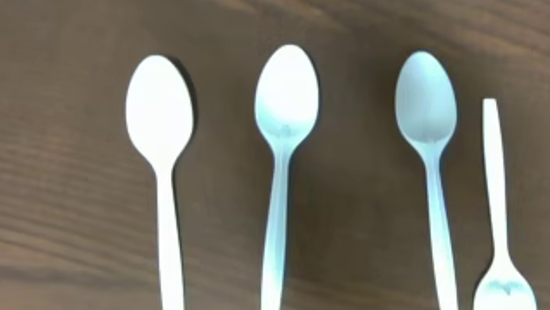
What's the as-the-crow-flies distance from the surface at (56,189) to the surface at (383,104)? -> ~0.196 m
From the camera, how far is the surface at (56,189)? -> ~0.342 m
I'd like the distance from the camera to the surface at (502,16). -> ~0.361 m
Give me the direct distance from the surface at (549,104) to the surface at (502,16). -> ~0.068 m
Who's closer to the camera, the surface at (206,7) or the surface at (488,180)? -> The surface at (488,180)
